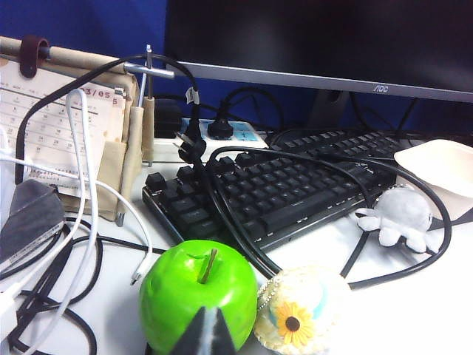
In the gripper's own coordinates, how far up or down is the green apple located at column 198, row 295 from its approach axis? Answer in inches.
Down by 3.2 inches
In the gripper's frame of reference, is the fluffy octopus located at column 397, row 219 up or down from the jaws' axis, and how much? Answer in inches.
Down by 5.1 inches
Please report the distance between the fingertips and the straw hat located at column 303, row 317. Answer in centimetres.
14.5 centimetres
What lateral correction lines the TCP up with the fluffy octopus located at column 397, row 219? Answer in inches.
Right by 6.7 inches
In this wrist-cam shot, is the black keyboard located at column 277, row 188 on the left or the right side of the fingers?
Right
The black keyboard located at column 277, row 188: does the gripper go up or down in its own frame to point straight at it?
Down
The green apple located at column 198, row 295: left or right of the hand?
Left
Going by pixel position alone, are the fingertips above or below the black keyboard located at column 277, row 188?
Below
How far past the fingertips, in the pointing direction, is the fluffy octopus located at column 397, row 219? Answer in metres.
0.227 metres
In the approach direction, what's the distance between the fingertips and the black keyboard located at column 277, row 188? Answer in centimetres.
27.4 centimetres
